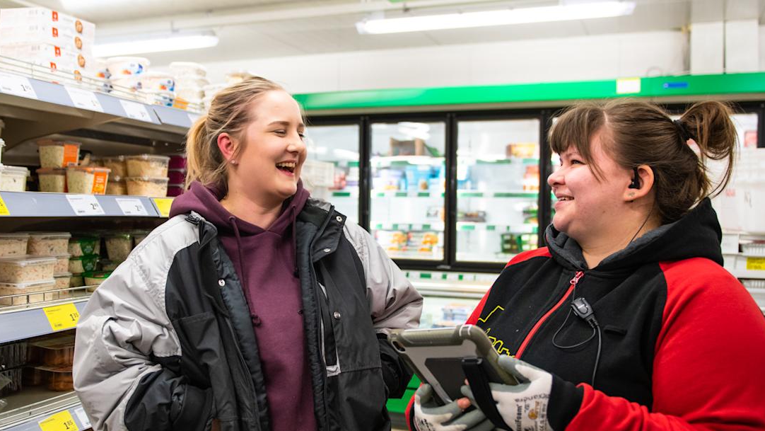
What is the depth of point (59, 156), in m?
2.627
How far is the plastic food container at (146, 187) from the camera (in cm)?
290.0
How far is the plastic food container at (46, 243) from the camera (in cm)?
257.2
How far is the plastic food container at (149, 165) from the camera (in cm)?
288.9
